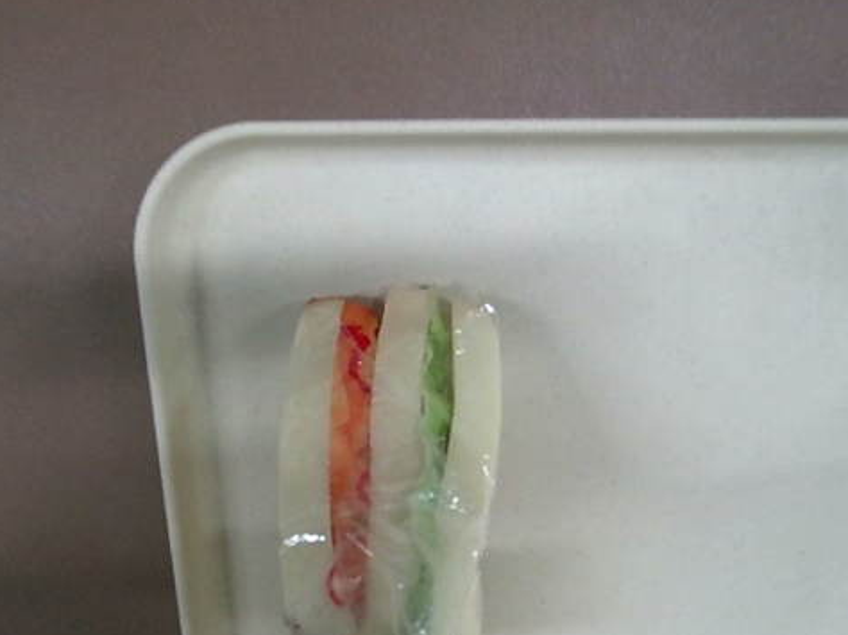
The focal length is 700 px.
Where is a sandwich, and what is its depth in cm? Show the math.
Location: (387, 507)
Edges: (280, 534), (484, 544)
Size in the image = √((484 - 280)² + (544 - 534)²) = 204 px
Physical size ≈ 4.1 cm
Distance from the camera = focal length × physical size / size in the image = 700 × 4.1 / 204 = 14.1 cm
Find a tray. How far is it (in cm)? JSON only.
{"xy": [764, 397], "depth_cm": 20.4}
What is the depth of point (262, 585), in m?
0.214
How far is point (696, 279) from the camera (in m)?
0.196
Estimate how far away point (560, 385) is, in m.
0.203
